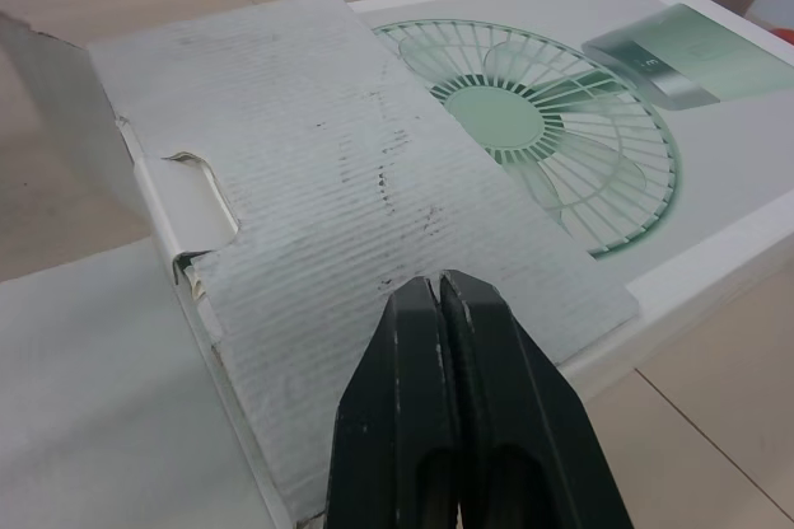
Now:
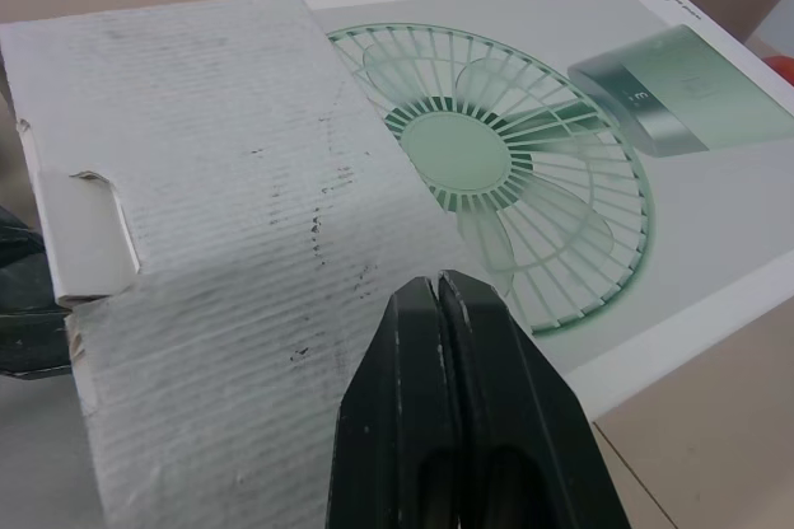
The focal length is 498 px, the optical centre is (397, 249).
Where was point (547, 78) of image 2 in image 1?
[564, 54]
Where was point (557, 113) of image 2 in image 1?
[578, 81]
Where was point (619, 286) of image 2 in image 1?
[656, 216]
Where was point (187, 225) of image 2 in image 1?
[273, 188]
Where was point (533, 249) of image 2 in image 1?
[575, 190]
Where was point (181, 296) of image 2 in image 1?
[278, 242]
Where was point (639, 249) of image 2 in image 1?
[670, 185]
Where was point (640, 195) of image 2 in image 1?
[664, 141]
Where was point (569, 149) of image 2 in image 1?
[594, 109]
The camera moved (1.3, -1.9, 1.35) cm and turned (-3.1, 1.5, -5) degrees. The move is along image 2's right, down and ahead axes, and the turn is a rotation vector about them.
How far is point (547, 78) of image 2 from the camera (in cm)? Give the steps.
In image 1: (564, 54)
Lens distortion: small
Corrected for the turn = (564, 54) rotated by (3.1, -1.5, 5) degrees = (571, 39)
Parallax in y = 39 − 78 = -39 px
Pixels from centre = 39 − 249 = -210 px
Depth = (focal length × move down − pixels from centre × move ahead) / parallax = (498 × (-1.9) − (-210) × 1.35) / (-39) = (-946.2 − (-283.5)) / (-39) = -662.7 / (-39) = 17.0 cm
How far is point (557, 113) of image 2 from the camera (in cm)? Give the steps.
In image 1: (578, 81)
Lens distortion: small
Corrected for the turn = (578, 81) rotated by (3.1, -1.5, 5) degrees = (582, 68)
Parallax in y = 68 − 113 = -45 px
Pixels from centre = 68 − 249 = -181 px
Depth = (focal length × move down − pixels from centre × move ahead) / parallax = (498 × (-1.9) − (-181) × 1.35) / (-45) = (-946.2 − (-244.35)) / (-45) = -701.85 / (-45) = 15.6 cm
